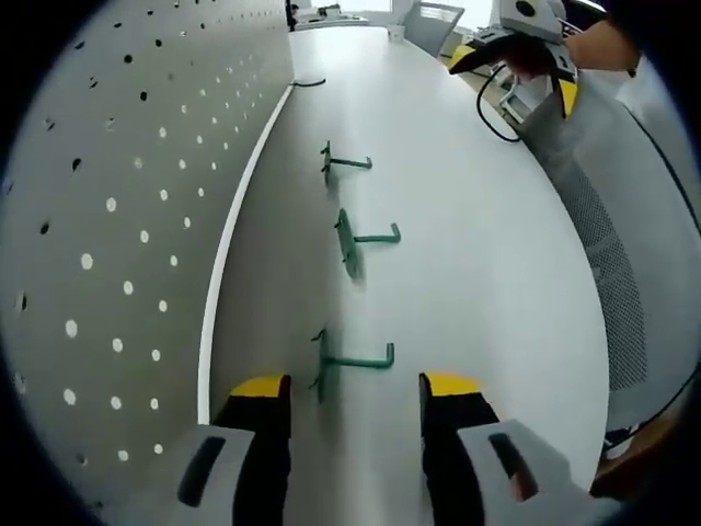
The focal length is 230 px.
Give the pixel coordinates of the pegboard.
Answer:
(121, 186)

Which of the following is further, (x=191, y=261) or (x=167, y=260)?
(x=191, y=261)

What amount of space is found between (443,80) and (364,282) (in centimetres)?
46.4

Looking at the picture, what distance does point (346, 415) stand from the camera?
0.368 feet

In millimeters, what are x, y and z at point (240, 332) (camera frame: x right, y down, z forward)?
(-73, 42, 132)

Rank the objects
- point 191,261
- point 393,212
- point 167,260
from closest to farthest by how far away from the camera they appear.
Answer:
point 167,260
point 191,261
point 393,212

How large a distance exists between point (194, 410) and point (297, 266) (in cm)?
12.0

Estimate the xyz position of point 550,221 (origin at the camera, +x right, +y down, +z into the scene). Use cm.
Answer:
(20.5, -4.8, 17.3)

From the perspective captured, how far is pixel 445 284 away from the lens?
14.6 centimetres

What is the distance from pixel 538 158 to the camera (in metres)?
0.219

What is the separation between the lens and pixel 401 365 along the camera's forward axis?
0.125m

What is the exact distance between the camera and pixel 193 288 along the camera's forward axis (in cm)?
11.7

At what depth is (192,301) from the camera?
0.115m

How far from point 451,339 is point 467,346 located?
0.48 inches

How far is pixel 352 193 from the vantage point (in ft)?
0.591

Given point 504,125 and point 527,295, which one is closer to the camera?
point 527,295

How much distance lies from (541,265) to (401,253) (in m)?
0.130

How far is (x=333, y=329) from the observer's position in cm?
13.5

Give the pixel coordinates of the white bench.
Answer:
(493,285)
